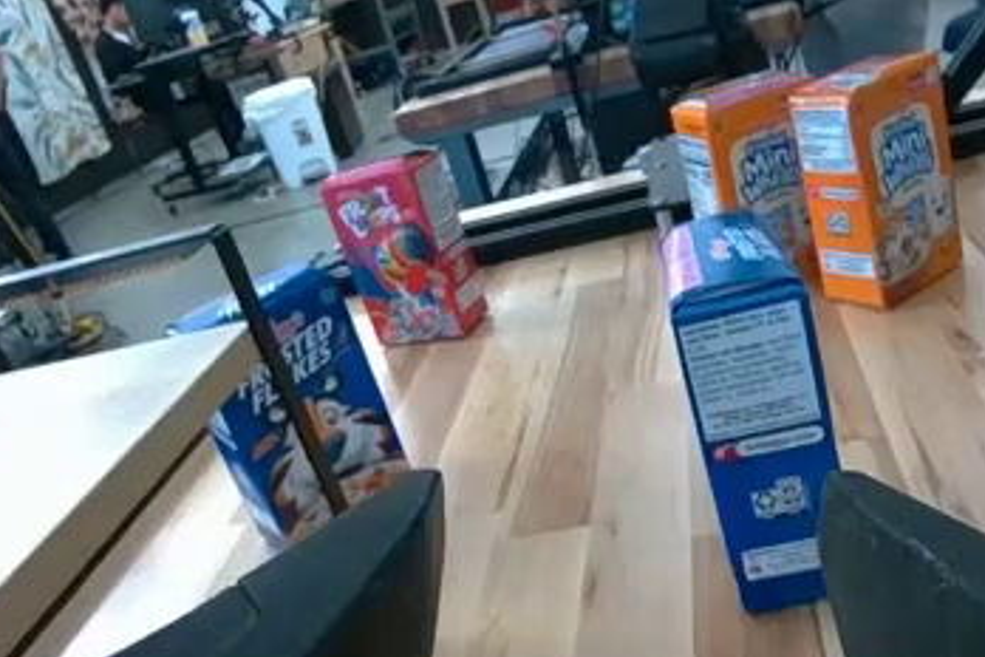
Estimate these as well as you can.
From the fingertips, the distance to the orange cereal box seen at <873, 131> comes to 16.3 inches.
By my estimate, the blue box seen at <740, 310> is 10.8 inches from the camera.
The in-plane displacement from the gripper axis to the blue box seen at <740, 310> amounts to 1.7 inches right and 1.0 inches down.
